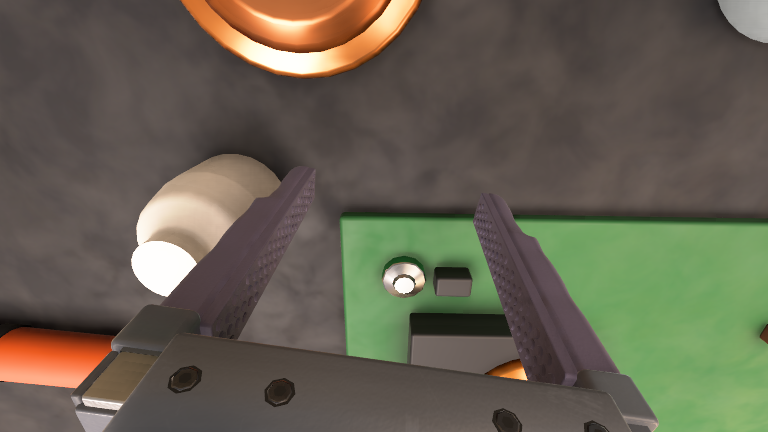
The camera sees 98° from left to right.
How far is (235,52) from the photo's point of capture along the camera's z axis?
0.15 meters

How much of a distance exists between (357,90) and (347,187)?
0.182ft

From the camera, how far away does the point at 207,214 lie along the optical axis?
0.483 ft

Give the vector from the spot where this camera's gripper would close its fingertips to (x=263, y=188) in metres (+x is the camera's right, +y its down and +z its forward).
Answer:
(-0.071, -0.004, 0.013)

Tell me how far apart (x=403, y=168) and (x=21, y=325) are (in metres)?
0.30

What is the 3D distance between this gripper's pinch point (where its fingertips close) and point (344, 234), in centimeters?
5.2

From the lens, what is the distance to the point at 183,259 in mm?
137

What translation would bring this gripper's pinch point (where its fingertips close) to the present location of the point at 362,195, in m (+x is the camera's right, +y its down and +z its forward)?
(-0.019, -0.002, 0.037)

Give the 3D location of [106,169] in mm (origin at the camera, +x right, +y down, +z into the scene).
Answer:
(-165, -28, 200)

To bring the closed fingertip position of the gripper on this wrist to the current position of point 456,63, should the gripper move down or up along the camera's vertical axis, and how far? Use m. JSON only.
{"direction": "up", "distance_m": 0.068}

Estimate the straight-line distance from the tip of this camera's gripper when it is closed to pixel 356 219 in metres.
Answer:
0.04

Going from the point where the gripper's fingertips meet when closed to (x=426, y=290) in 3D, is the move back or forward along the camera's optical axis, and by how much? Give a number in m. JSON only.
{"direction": "forward", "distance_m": 0.053}

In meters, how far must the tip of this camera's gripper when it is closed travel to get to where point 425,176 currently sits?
0.04

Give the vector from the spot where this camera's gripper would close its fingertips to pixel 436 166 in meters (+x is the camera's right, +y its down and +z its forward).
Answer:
(0.024, -0.019, 0.028)

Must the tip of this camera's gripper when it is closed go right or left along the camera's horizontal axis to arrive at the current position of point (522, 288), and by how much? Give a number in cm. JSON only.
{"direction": "right", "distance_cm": 3.7}

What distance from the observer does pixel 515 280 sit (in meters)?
0.11

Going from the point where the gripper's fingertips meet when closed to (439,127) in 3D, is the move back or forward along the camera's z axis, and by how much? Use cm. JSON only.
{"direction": "forward", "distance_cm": 1.9}

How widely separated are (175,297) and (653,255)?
250mm

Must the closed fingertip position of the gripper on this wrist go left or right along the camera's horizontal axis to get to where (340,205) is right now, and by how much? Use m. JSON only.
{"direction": "left", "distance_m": 0.033}

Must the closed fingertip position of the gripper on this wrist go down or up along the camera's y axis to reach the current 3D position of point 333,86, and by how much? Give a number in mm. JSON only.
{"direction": "up", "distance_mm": 59}
